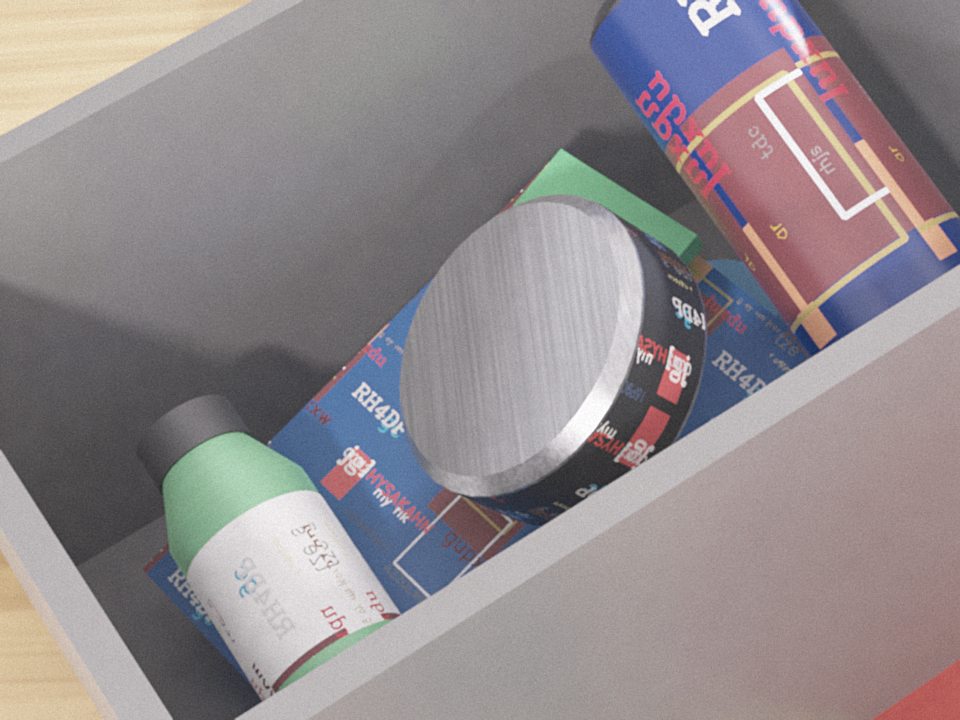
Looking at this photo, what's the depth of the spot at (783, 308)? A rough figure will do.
About 573 mm.
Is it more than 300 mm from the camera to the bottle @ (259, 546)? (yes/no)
Yes.
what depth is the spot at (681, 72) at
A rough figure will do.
About 569 mm.
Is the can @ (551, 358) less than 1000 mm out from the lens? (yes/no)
Yes.
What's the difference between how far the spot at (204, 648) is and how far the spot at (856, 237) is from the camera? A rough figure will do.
About 107 mm.
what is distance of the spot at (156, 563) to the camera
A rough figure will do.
About 629 mm.
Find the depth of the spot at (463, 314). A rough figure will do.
About 580 mm.
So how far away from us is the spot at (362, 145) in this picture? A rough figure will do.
About 634 mm.
